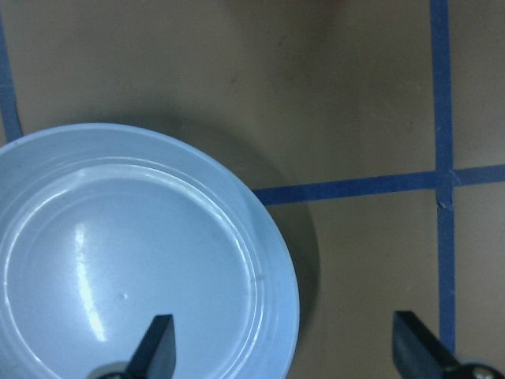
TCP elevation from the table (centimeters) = 6
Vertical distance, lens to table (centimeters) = 21
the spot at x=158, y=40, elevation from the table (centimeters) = 0
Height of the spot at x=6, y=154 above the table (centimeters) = 2
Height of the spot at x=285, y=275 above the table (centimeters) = 2
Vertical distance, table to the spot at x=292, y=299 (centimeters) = 2
